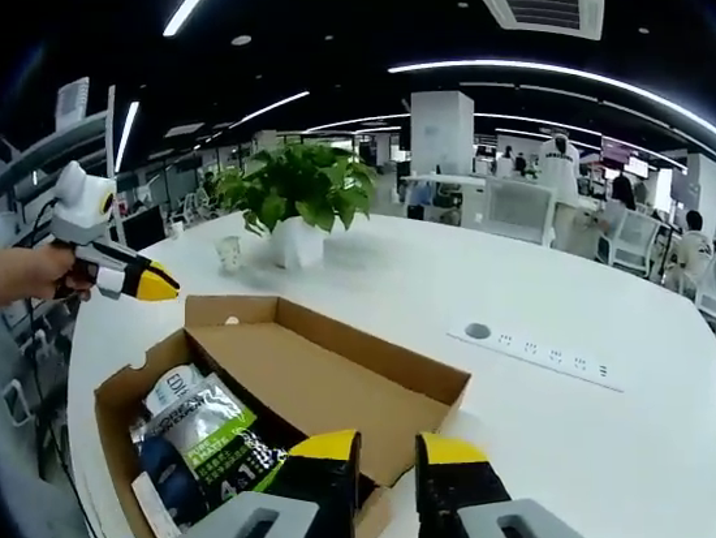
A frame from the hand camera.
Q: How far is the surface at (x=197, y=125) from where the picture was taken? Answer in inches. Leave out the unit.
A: 186.5
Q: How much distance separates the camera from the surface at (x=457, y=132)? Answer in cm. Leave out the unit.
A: 444.1
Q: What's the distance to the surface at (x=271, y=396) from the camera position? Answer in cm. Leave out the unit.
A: 19.1
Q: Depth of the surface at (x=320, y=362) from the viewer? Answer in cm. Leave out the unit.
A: 29.6
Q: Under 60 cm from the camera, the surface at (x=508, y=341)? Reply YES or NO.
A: YES
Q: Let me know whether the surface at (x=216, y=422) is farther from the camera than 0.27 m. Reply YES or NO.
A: NO
